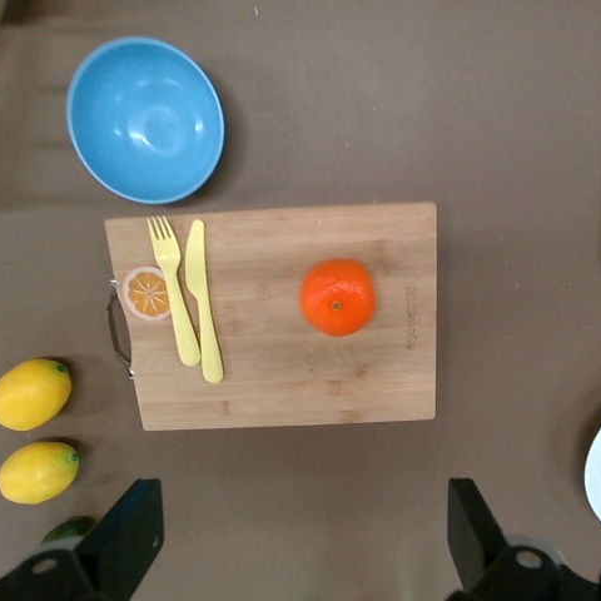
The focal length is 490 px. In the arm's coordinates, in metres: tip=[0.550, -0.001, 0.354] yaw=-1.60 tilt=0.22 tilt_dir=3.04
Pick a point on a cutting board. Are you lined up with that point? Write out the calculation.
Cutting board: pixel (292, 374)
Where the gripper would land: (330, 275)
Offset right in the picture ≈ -0.045 m
Offset up in the picture ≈ -0.122 m
Picture right, in the arm's axes = (cos(yaw), sin(yaw)) = (cos(-1.60), sin(-1.60)) = (-0.029, -1.000)
Picture up, in the arm's axes = (-sin(yaw), cos(yaw)) = (1.000, -0.029)
Move = offset right * picture right + offset up * picture up = -0.045 * (-0.029, -1.000) + (-0.122) * (1.000, -0.029) = (-0.121, 0.049) m
Target = tip + move = (0.550, -0.001) + (-0.121, 0.049) = (0.429, 0.048) m
Distance to move = sqrt((-0.121)^2 + 0.049^2) = 0.131 m
Lined up (within 0.02 m)? 0.131 >= 0.02, so no
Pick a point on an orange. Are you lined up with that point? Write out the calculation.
Orange: pixel (337, 293)
Where the gripper would land: (330, 275)
Offset right in the picture ≈ 0.006 m
Offset up in the picture ≈ -0.015 m
Picture right, in the arm's axes = (cos(yaw), sin(yaw)) = (cos(-1.60), sin(-1.60)) = (-0.029, -1.000)
Picture up, in the arm's axes = (-sin(yaw), cos(yaw)) = (1.000, -0.029)
Move = offset right * picture right + offset up * picture up = 0.006 * (-0.029, -1.000) + (-0.015) * (1.000, -0.029) = (-0.015, -0.006) m
Target = tip + move = (0.550, -0.001) + (-0.015, -0.006) = (0.535, -0.007) m
Distance to move = sqrt((-0.015)^2 + (-0.006)^2) = 0.016 m
Lined up (within 0.02 m)? 0.016 < 0.02, so yes
